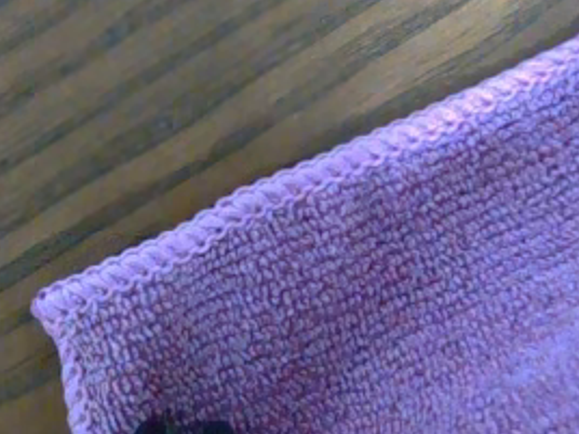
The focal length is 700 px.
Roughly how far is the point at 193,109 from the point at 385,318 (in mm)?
38

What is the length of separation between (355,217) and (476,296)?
0.02 m

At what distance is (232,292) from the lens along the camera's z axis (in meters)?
0.09

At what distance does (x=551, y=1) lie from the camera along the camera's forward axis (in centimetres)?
10.2

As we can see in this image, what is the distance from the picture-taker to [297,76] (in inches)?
3.82

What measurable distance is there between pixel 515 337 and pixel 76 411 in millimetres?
58

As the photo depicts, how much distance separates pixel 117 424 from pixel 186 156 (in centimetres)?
3.7

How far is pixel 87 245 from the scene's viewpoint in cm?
9.4

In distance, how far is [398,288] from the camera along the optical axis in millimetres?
96

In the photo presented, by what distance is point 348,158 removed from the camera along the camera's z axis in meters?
0.10

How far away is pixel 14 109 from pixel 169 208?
0.03 metres

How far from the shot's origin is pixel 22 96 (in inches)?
3.61

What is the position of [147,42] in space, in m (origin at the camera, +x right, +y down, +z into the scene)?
(-0.019, -0.024, 0.094)

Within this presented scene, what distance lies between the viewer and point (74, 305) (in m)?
0.09

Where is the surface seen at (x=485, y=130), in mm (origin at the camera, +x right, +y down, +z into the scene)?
(25, -11, 96)

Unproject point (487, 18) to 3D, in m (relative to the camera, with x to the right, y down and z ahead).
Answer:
(0.026, -0.027, 0.101)

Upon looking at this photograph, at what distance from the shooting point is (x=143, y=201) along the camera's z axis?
0.311ft

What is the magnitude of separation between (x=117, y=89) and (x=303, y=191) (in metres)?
0.03
